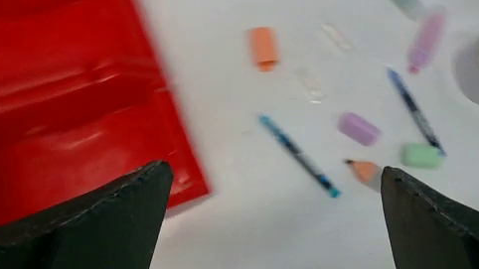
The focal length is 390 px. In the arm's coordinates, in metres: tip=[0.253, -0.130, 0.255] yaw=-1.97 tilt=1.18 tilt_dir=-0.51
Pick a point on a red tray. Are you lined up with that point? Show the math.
Red tray: at (74, 110)
Spot straight below the gripper: (219, 214)
Offset right in the image ≈ -0.131 m
Offset up in the image ≈ 0.082 m
Image right, in the arm's axes = (cos(yaw), sin(yaw)) = (cos(-1.97), sin(-1.97)) = (-0.389, -0.921)
Image up, in the arm's axes = (-sin(yaw), cos(yaw)) = (0.921, -0.389)
Move = offset right × image right + offset up × image up = -0.131 × (-0.389, -0.921) + 0.082 × (0.921, -0.389) = (0.126, 0.089) m
Target = tip + move = (0.253, -0.130) + (0.126, 0.089) = (0.379, -0.041) m
Length of the move = √(0.126² + 0.089²) = 0.154 m
Lined up (within 0.02 m)? 0.154 ≥ 0.02, so no
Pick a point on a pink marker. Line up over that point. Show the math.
Pink marker: at (422, 51)
Spot straight below the gripper: (219, 214)
Offset right in the image ≈ 0.231 m
Offset up in the image ≈ 0.197 m
Image right, in the arm's axes = (cos(yaw), sin(yaw)) = (cos(-1.97), sin(-1.97)) = (-0.389, -0.921)
Image up, in the arm's axes = (-sin(yaw), cos(yaw)) = (0.921, -0.389)
Move = offset right × image right + offset up × image up = 0.231 × (-0.389, -0.921) + 0.197 × (0.921, -0.389) = (0.092, -0.289) m
Target = tip + move = (0.253, -0.130) + (0.092, -0.289) = (0.345, -0.419) m
Length of the move = √(0.092² + (-0.289)²) = 0.303 m
Lined up already (within 0.02 m)? 0.303 ≥ 0.02, so no
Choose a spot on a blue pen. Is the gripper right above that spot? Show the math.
Blue pen: at (265, 120)
Spot straight below the gripper: (219, 214)
Offset right in the image ≈ 0.043 m
Offset up in the image ≈ 0.097 m
Image right, in the arm's axes = (cos(yaw), sin(yaw)) = (cos(-1.97), sin(-1.97)) = (-0.389, -0.921)
Image up, in the arm's axes = (-sin(yaw), cos(yaw)) = (0.921, -0.389)
Move = offset right × image right + offset up × image up = 0.043 × (-0.389, -0.921) + 0.097 × (0.921, -0.389) = (0.073, -0.077) m
Target = tip + move = (0.253, -0.130) + (0.073, -0.077) = (0.326, -0.207) m
Length of the move = √(0.073² + (-0.077)²) = 0.106 m
Lined up (within 0.02 m)? 0.106 ≥ 0.02, so no
